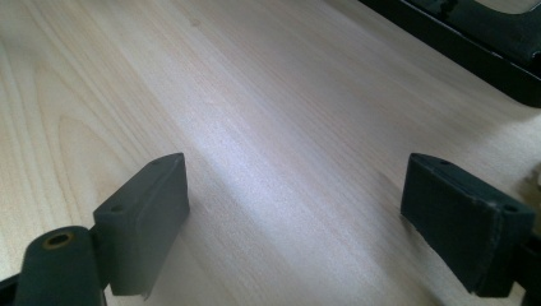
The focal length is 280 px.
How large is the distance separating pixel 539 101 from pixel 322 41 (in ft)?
0.327

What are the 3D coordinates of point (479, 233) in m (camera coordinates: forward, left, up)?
(0.061, -0.047, -0.018)

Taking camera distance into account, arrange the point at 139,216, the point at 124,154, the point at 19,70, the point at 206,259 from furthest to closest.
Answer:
the point at 19,70 → the point at 124,154 → the point at 206,259 → the point at 139,216

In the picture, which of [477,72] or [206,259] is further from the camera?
[477,72]

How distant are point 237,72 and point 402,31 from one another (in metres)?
0.091

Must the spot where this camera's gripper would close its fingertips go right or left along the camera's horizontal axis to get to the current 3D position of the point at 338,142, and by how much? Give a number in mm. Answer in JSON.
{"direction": "right", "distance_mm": 20}

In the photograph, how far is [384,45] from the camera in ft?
0.471

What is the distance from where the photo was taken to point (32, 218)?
0.102 m

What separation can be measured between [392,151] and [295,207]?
4.7 centimetres

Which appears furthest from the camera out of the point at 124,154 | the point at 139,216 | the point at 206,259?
the point at 124,154

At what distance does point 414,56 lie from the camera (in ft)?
0.456

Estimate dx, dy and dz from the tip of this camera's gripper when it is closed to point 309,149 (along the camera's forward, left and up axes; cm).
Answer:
(0.2, -0.7, 0.8)

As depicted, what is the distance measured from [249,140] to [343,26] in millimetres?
88

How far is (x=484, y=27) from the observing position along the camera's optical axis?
5.17 inches

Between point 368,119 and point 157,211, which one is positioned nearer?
point 157,211

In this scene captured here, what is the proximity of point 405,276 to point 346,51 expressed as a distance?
106mm

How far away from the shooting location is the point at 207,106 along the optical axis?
0.127 m

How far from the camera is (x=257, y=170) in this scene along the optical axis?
4.35 inches

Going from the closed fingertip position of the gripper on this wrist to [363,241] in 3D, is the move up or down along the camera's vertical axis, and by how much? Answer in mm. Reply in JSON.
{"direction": "down", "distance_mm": 25}

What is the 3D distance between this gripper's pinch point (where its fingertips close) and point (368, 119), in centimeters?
4.1

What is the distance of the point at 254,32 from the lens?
151 mm

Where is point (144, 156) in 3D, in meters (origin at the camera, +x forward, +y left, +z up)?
(0.115, 0.052, -0.002)

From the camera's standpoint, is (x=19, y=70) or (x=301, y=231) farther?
(x=19, y=70)

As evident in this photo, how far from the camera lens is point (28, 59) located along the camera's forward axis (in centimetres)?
14.3

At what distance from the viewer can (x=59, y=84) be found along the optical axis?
0.134 meters

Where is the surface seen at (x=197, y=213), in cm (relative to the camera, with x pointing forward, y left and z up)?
(10.3, 2.7, -2.3)

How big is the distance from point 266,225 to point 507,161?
0.099 meters
